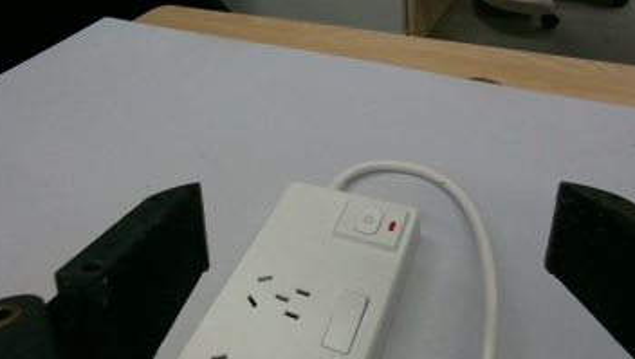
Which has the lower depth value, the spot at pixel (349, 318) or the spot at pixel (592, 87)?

The spot at pixel (349, 318)

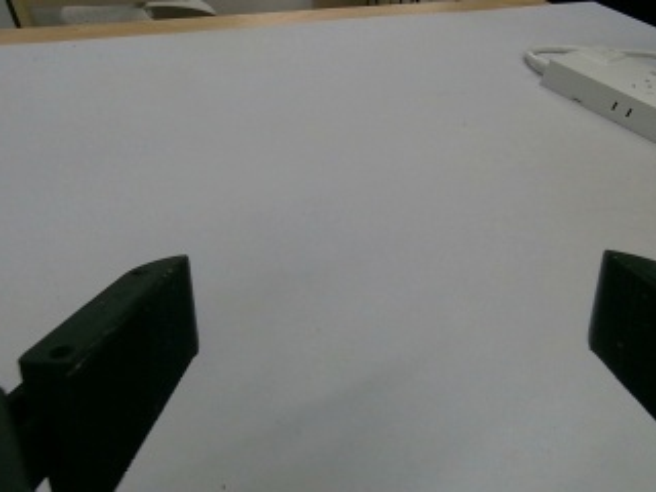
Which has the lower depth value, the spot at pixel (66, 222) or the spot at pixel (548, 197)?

The spot at pixel (66, 222)

